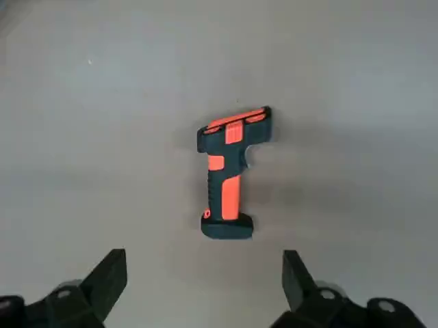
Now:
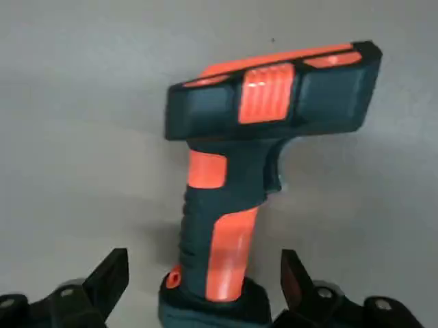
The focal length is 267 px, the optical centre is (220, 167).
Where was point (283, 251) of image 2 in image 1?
on the gripper
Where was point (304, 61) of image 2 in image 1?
[246, 119]
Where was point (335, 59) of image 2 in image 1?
[256, 117]
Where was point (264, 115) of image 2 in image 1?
[234, 140]
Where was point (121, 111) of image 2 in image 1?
[172, 141]
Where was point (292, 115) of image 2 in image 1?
[244, 139]
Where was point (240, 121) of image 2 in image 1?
[226, 143]
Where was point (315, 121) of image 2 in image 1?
[252, 140]
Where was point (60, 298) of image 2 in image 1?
on the gripper
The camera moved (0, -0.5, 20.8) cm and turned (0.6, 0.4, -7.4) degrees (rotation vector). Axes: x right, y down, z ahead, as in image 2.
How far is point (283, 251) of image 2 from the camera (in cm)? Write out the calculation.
Same point in image 1: it moves with the camera, so can't triangulate
Depth by eye ≈ 13.4 cm
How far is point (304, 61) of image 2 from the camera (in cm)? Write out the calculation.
Same point in image 1: (246, 119)
Lens distortion: small
Without the rotation = (246, 119) rotated by (-0.6, -0.4, 7.4) degrees = (250, 126)
Disparity in y = 126 - 61 = 65 px
Pixels from centre = 126 - 167 = -41 px
Depth = (focal length * move down - pixels from centre * move ahead) / disparity = (267 * (-0.5) - (-41) * 20.8) / 65 = (-133.5 - (-852.8)) / 65 = 719.3 / 65 = 11.1 cm
